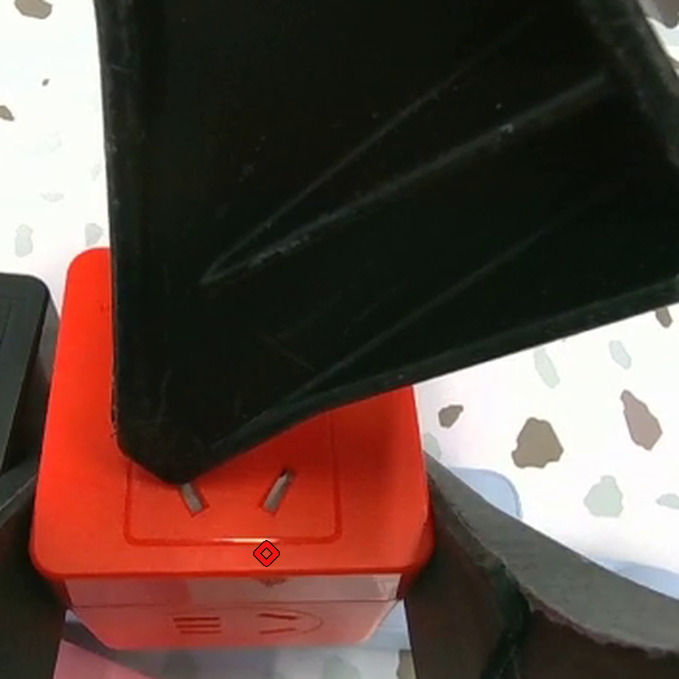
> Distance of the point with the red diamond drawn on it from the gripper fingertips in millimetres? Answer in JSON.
{"estimate_mm": 42}
